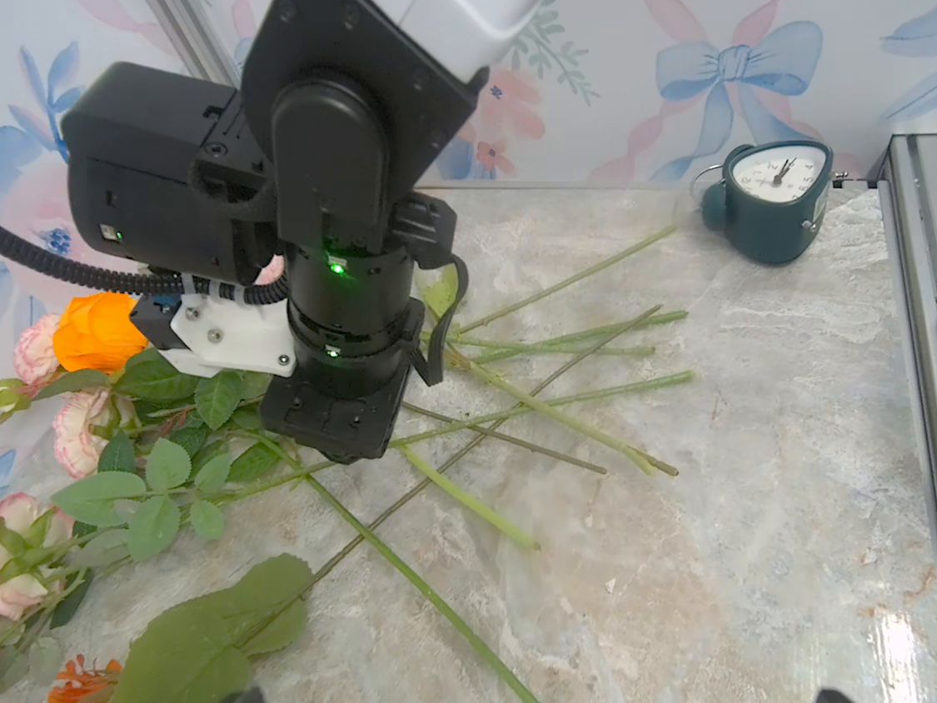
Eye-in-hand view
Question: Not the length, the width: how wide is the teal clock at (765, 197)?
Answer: About 91 mm.

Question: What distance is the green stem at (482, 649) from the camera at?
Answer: About 331 mm.

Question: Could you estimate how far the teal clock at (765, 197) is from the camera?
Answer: Roughly 434 mm from the viewpoint.

